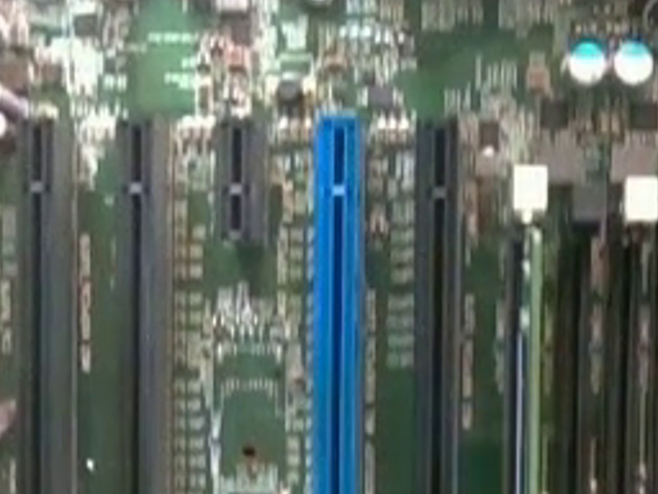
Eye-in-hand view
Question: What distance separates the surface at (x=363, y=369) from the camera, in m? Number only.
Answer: 0.215

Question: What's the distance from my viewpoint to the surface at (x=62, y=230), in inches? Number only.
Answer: 8.7

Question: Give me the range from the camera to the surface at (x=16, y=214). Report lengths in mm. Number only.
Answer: 228

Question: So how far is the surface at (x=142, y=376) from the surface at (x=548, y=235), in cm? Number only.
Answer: 8.9

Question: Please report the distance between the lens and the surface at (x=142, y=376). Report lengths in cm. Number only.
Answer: 21.7

